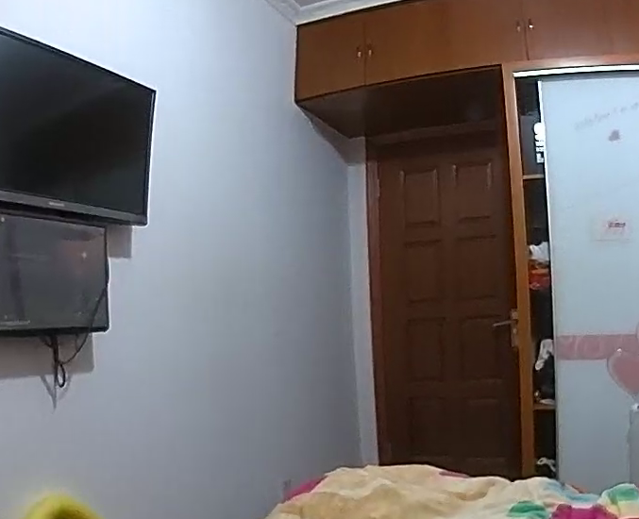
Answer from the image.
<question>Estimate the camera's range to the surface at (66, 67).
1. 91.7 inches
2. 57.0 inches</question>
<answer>2. 57.0 inches</answer>
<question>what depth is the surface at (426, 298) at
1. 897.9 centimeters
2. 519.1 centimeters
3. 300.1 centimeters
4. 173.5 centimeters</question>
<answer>3. 300.1 centimeters</answer>
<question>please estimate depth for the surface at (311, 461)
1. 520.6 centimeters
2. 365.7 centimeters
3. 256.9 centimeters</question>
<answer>3. 256.9 centimeters</answer>
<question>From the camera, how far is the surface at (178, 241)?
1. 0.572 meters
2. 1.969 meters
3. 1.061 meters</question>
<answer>2. 1.969 meters</answer>
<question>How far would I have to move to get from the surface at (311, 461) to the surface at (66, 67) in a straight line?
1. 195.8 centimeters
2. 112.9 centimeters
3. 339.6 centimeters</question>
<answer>1. 195.8 centimeters</answer>
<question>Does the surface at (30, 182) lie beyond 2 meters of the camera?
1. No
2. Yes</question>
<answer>1. No</answer>
